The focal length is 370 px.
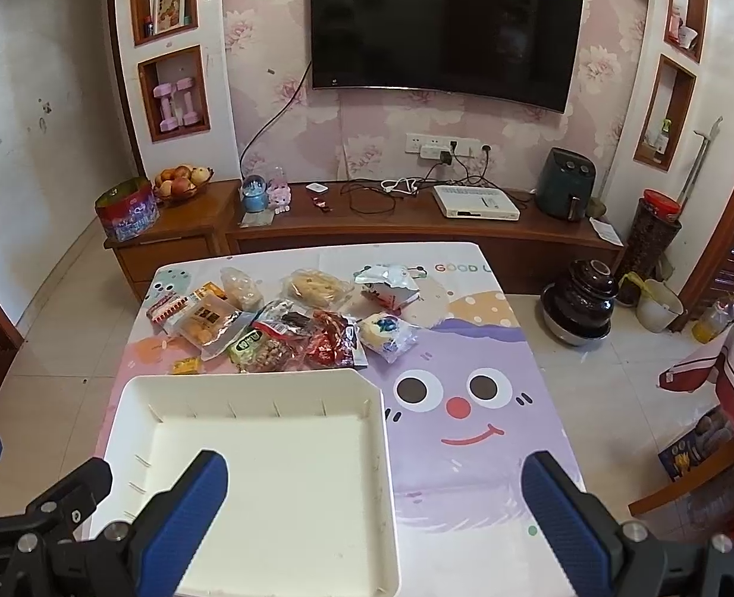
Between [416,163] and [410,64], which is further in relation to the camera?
[416,163]

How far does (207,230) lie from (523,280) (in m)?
1.324

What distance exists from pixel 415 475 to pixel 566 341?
1.266 metres

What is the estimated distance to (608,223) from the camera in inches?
60.36

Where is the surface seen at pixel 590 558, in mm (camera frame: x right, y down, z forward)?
(54, 60, 58)

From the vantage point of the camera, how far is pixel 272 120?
1.404 metres

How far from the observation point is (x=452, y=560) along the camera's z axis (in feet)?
0.986

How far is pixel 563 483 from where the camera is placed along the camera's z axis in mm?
82

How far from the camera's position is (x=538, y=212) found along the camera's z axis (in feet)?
4.920

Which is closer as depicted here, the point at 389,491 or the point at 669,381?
the point at 389,491

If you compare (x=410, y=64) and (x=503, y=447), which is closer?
(x=503, y=447)

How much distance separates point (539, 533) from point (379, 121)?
1531 millimetres

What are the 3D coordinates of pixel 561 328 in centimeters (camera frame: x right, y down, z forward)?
(80.7, 10.6, 135.8)

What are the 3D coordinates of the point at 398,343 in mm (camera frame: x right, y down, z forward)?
(42, 59, 476)

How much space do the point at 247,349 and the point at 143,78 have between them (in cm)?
138.7

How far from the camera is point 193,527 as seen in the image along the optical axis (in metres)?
0.080

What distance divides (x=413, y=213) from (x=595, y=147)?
41.69 inches

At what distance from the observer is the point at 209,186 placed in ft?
4.580

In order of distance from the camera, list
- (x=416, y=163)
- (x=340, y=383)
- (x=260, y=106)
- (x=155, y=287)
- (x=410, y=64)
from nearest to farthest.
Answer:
(x=340, y=383) → (x=155, y=287) → (x=410, y=64) → (x=260, y=106) → (x=416, y=163)

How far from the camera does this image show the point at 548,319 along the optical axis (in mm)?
1416

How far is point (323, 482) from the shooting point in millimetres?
368

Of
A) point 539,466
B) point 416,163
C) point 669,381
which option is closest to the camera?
point 539,466

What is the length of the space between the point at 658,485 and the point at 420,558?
124.7 centimetres
